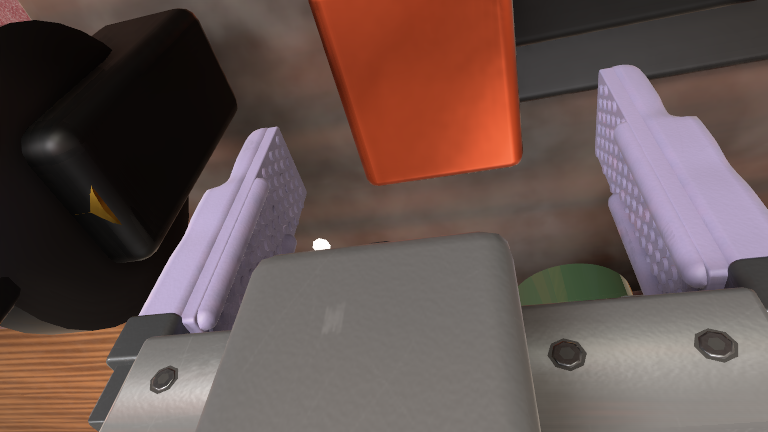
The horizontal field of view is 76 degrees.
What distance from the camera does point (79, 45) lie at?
0.169 m

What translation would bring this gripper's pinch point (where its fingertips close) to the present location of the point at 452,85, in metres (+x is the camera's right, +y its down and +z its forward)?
(0.006, -0.018, 0.005)

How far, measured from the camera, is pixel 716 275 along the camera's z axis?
8.1cm

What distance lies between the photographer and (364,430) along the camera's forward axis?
1.63 inches

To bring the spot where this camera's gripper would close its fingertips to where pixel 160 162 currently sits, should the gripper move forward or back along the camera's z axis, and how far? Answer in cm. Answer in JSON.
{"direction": "forward", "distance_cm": 2.4}

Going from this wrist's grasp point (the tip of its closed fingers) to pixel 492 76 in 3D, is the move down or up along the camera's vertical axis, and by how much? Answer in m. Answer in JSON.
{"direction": "up", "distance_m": 0.020}

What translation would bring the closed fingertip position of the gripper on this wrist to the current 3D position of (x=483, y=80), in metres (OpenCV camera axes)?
(0.016, -0.019, 0.004)

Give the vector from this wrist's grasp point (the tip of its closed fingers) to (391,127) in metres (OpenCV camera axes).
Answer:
(-0.013, -0.006, 0.018)

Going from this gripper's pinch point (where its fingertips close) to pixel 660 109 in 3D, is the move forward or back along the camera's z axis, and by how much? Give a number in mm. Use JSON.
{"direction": "back", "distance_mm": 39}

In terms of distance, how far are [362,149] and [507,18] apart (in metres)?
0.066

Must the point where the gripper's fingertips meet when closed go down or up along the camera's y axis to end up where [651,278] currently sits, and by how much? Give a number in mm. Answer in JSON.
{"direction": "down", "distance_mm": 38}

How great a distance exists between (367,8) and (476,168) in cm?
6.9

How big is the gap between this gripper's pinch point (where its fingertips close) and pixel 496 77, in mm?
28

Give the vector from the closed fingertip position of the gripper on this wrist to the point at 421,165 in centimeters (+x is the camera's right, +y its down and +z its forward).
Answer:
(-0.2, 0.6, 2.8)

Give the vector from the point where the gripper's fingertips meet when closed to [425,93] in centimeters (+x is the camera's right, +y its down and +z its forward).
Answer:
(-0.2, -1.6, 0.8)

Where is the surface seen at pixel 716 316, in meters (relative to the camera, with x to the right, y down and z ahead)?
(0.043, 0.013, 0.065)

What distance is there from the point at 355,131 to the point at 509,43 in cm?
5.9

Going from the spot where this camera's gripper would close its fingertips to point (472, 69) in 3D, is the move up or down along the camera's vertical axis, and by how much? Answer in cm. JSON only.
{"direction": "up", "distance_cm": 2.2}

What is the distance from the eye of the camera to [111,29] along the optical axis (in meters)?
0.212

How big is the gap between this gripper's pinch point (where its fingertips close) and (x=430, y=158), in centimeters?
2.5
